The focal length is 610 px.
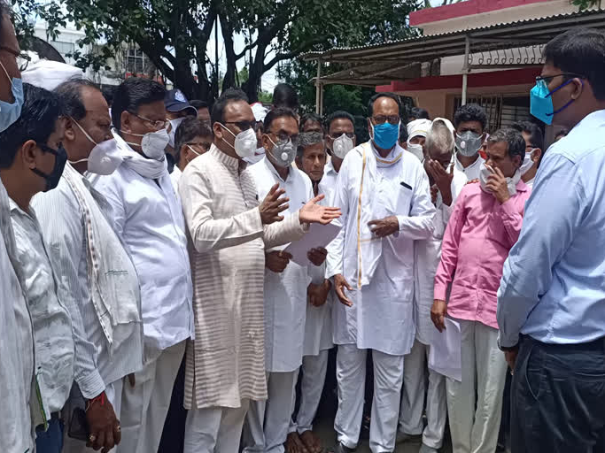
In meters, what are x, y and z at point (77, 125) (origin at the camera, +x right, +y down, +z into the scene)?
(-0.97, -0.44, 2.59)

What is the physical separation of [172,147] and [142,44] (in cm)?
955

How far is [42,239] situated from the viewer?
1.96 m

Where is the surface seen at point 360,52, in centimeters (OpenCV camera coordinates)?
(100, -302, 1055)

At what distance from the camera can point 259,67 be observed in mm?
15436

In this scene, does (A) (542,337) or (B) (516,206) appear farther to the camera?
(B) (516,206)

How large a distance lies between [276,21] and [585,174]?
12855mm

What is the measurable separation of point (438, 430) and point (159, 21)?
36.5 ft

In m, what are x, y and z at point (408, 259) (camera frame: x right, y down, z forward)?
(0.72, 0.22, 4.11)

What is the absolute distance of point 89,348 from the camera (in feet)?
7.17

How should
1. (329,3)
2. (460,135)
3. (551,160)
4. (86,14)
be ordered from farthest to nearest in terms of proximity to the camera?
(329,3) > (86,14) > (460,135) > (551,160)

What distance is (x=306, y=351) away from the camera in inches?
165

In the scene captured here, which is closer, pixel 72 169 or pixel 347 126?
pixel 72 169

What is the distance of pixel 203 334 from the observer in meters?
3.25

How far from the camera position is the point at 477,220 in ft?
12.3

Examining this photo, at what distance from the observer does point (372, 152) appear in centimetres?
423

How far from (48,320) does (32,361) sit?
0.29 m

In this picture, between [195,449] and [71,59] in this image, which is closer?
[195,449]

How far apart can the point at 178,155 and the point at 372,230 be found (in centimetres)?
165

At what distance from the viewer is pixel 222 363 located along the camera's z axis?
10.7 ft

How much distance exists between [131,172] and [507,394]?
2.86 metres

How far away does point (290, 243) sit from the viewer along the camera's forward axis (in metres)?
3.61

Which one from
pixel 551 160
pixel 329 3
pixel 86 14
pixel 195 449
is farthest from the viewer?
pixel 329 3
